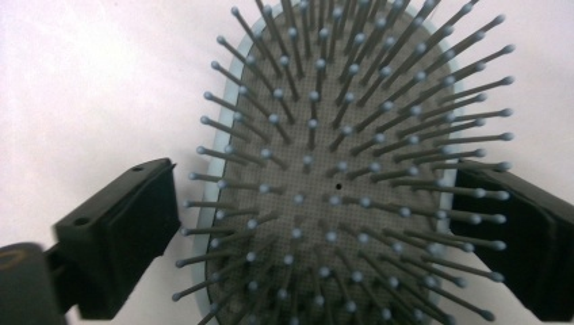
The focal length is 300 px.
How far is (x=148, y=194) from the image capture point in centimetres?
7.0

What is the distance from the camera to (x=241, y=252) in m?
0.081

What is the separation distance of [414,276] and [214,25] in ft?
0.335

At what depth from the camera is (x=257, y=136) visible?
0.086 m

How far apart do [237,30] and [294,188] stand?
63 millimetres

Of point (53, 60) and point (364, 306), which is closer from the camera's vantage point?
point (364, 306)

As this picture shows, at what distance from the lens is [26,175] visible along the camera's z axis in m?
0.102

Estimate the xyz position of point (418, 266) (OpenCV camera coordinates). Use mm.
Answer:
(32, 25, 71)

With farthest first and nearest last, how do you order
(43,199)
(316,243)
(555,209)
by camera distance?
1. (43,199)
2. (316,243)
3. (555,209)

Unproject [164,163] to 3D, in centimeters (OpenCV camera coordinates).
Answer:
(-3.3, 0.0, 7.9)

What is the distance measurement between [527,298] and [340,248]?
0.040 metres

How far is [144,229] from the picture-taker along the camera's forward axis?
0.225 feet

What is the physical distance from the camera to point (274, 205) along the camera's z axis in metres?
0.083

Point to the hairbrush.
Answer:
[339, 168]

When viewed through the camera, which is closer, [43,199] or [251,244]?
[251,244]

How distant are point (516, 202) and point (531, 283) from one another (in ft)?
0.054

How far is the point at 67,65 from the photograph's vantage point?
105mm

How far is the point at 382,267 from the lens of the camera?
7.8 centimetres
